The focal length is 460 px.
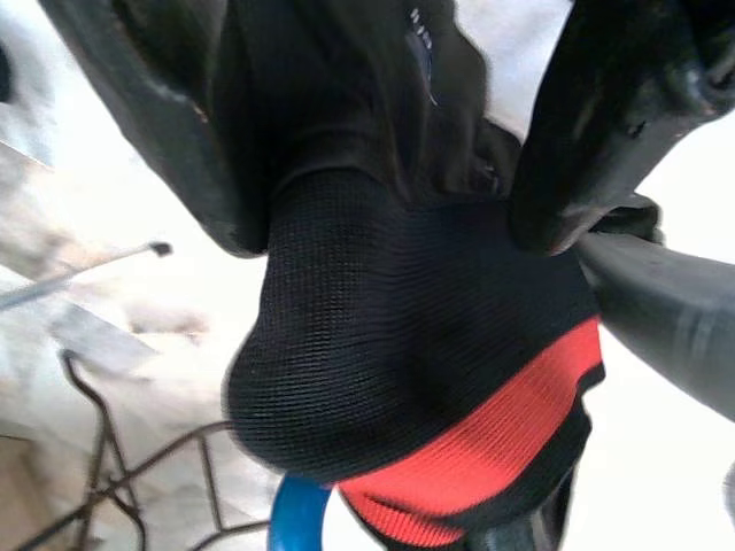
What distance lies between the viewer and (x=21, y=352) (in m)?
1.064

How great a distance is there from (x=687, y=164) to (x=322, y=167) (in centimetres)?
88.4

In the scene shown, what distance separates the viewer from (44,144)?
86.7 centimetres

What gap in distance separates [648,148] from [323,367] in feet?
0.194

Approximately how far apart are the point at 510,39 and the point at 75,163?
816 millimetres

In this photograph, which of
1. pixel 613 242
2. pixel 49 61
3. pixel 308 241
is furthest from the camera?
pixel 49 61

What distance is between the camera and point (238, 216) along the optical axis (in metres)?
0.078

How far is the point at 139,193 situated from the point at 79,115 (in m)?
0.170

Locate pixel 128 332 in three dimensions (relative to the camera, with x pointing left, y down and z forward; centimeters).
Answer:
(52.3, 10.4, 99.6)

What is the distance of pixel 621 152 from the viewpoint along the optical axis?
64mm

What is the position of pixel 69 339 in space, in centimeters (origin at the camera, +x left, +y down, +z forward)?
(67.2, 12.3, 102.6)

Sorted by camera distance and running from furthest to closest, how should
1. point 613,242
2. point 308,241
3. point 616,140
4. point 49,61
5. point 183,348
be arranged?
point 183,348 > point 49,61 > point 613,242 > point 308,241 > point 616,140

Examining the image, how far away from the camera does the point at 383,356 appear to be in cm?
8.3

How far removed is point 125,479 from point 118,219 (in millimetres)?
507

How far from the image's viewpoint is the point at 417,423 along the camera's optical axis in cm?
8.8

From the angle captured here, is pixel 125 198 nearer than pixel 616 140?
No

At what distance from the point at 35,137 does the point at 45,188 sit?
9.8 cm

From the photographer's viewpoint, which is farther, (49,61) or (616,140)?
(49,61)

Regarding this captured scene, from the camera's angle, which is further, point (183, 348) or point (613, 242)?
point (183, 348)

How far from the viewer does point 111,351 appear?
1024 mm

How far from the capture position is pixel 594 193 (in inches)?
2.87

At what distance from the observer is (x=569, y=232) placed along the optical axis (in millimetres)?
86

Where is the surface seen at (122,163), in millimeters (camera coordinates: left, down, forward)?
(463, -230, 861)
